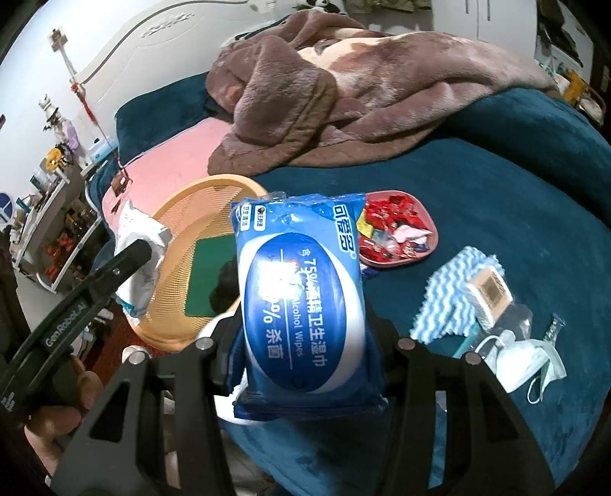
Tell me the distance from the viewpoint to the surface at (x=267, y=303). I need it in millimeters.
87mm
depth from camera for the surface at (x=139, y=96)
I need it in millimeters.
705mm
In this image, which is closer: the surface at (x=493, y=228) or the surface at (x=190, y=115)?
the surface at (x=493, y=228)
